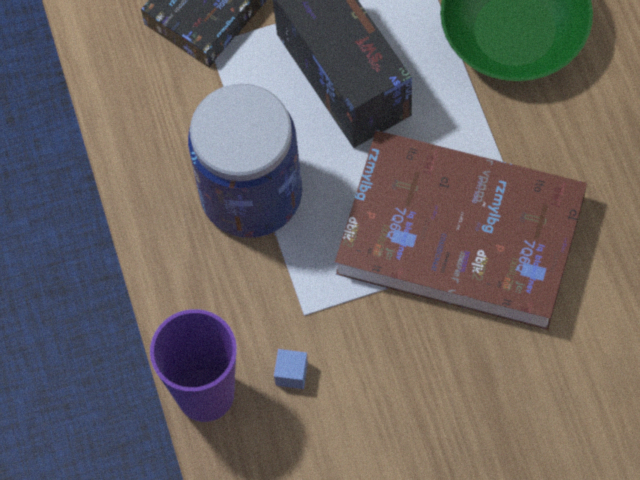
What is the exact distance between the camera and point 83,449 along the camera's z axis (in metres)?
2.493

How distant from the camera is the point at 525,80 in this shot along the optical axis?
1.936 m

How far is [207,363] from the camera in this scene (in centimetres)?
183.1

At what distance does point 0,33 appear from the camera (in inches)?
106.26

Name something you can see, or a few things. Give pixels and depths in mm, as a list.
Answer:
- cup [196, 362]: 1828 mm
- book [461, 229]: 1851 mm

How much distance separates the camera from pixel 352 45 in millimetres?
1867

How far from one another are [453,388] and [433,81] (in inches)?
11.13

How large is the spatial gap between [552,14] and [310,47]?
23.4cm

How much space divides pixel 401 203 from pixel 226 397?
0.227 m

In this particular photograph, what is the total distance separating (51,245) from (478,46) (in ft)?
2.652

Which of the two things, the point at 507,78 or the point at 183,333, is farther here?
the point at 507,78

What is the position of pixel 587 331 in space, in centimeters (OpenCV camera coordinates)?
(22.4, 7.7, 184.6)

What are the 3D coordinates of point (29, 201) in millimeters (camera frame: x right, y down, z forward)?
(-344, -46, 2612)

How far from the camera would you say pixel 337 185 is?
6.240 ft

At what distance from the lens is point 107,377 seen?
8.284ft

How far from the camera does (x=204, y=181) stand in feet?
5.915

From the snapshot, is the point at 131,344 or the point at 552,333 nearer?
the point at 552,333

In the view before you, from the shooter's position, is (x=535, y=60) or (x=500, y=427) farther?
(x=535, y=60)
